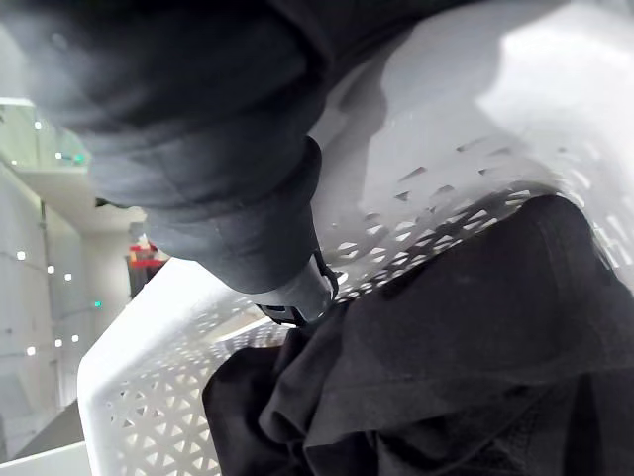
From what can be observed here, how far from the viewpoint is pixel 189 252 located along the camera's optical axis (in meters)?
0.072

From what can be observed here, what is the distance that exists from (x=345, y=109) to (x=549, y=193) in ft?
0.291

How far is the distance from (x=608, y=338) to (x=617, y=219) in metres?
0.037

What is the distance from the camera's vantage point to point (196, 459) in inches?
7.54

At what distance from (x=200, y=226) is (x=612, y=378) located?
4.85 inches

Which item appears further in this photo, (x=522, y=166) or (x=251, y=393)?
(x=251, y=393)

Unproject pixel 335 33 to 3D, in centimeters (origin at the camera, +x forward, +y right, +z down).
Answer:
(5.3, 0.4, -3.8)

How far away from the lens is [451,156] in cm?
8.7

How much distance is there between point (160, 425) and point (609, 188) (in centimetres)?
24.0

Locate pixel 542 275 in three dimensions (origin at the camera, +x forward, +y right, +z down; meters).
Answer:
(0.100, 0.077, 0.008)

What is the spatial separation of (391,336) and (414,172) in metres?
0.062

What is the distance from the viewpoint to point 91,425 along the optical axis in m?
0.155

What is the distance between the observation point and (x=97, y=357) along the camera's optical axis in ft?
0.503

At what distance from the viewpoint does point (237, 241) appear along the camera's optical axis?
0.070 metres

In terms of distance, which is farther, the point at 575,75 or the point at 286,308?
the point at 286,308

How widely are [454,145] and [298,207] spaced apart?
49mm

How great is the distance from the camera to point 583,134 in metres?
0.077

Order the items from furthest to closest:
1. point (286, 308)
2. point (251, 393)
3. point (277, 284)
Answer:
point (251, 393) → point (286, 308) → point (277, 284)

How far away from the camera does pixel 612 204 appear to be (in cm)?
9.0

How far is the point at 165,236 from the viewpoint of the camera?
0.069 meters

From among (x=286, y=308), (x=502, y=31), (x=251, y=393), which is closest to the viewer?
(x=502, y=31)

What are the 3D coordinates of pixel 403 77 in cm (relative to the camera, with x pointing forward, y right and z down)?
(6.7, 2.1, -3.8)

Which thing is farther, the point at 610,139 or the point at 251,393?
the point at 251,393
